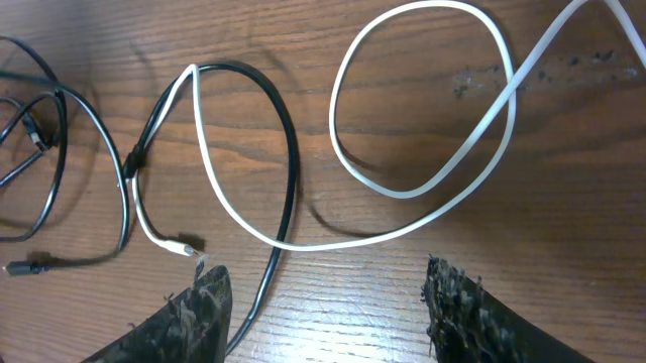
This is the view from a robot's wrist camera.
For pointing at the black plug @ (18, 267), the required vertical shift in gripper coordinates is down.
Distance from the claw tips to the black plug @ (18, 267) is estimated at 27.8cm.
